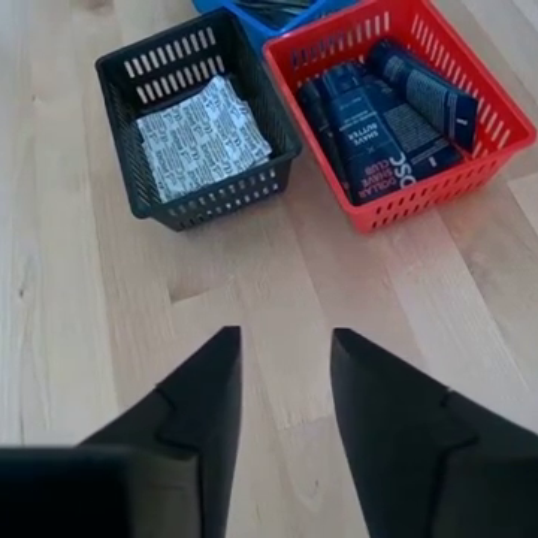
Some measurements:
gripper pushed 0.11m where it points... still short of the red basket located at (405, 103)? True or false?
true
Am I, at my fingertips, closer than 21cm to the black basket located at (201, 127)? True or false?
false
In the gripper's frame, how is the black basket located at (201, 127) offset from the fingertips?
Go 5cm to the left, 3cm up and 29cm forward.
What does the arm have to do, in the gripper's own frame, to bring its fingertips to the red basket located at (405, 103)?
In the end effector's own frame, reaching the red basket located at (405, 103) takes a move of 10cm to the right, 5cm up and 25cm forward.
